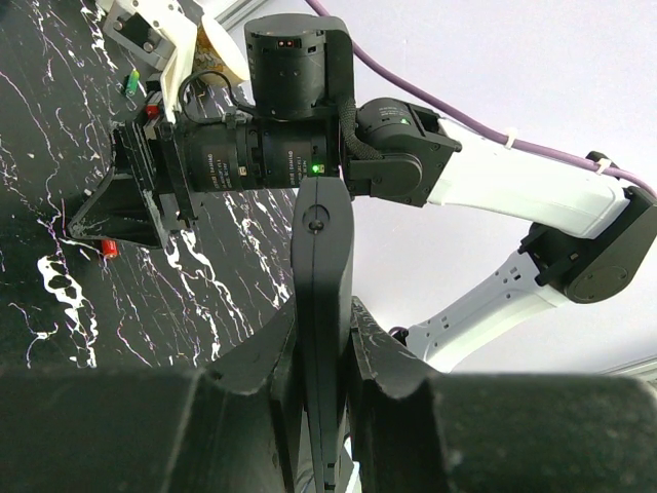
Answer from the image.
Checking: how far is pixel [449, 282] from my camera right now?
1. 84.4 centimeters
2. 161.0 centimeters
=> 1
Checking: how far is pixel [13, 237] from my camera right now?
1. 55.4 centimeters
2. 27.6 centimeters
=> 2
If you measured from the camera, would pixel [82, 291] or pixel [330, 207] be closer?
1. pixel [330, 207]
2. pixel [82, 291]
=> 1
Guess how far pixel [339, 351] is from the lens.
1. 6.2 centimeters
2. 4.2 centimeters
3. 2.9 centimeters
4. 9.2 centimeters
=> 4
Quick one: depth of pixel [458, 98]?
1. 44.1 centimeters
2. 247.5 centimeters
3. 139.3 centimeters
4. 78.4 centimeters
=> 4
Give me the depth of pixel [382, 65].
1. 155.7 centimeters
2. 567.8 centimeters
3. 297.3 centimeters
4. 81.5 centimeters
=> 4
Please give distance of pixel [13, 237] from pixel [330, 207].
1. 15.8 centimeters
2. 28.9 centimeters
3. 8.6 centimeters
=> 2
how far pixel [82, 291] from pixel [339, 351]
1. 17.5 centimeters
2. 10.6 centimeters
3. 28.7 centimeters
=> 3
